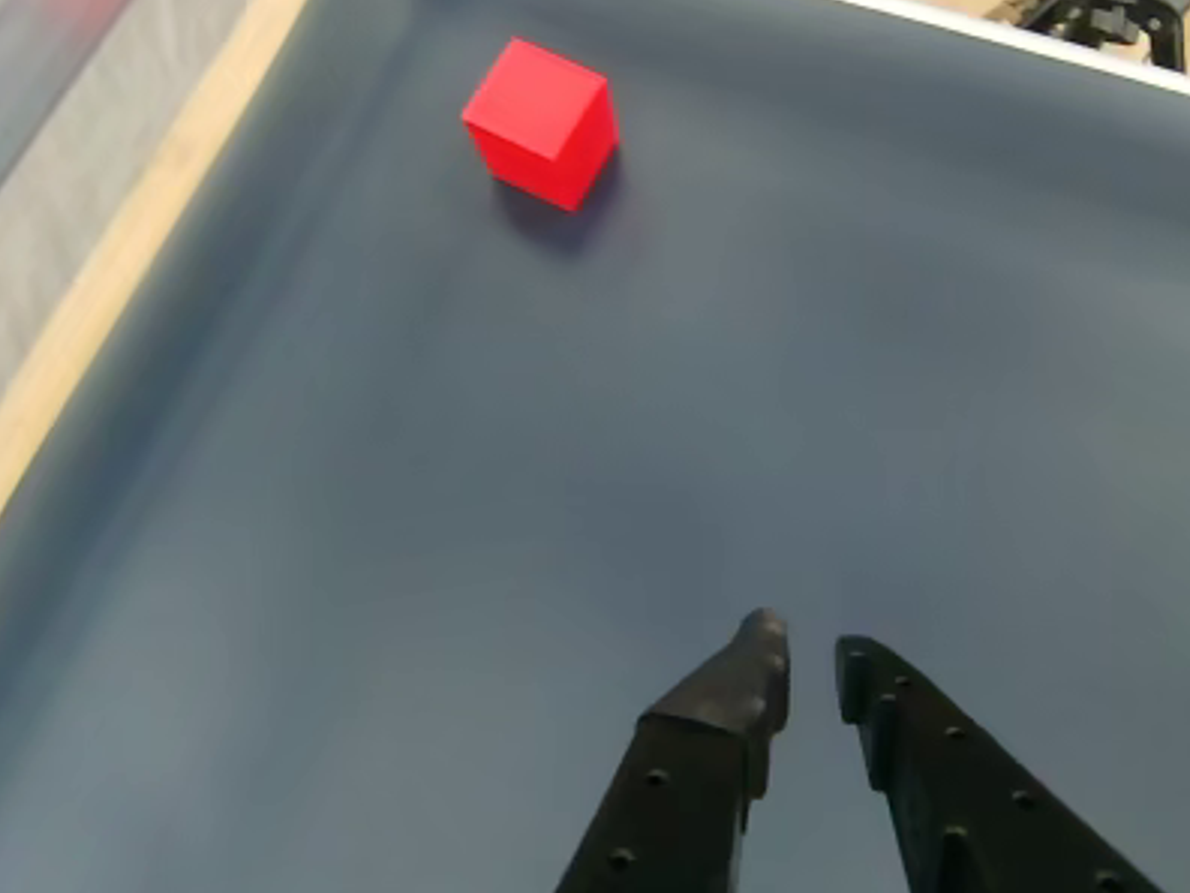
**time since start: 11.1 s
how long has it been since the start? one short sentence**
it's been 11.1 seconds since the start.

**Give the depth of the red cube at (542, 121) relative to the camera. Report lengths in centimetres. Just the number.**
20.3

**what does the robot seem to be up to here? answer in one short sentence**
it looks like it's getting ready to pick up a cube.

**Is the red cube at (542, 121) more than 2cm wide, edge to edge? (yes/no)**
yes

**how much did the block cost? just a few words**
can't tell from the photo

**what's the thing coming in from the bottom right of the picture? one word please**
gripper

